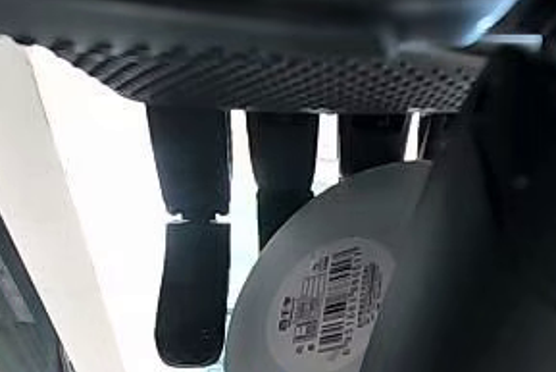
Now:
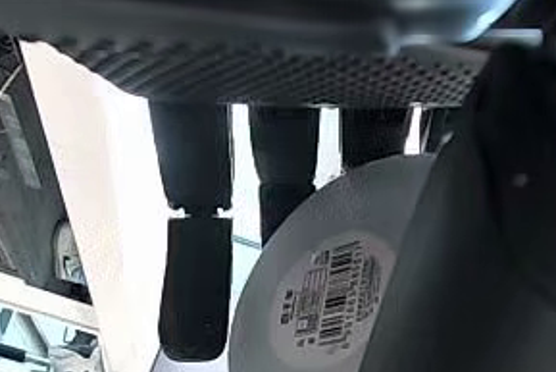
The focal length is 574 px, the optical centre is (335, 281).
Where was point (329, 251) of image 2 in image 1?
moved
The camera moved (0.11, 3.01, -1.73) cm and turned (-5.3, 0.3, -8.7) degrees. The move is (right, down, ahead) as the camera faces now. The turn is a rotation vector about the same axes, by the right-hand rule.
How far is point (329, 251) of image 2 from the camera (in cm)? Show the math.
In image 1: it moved, so can't triangulate
Depth by eye ≈ 11.6 cm
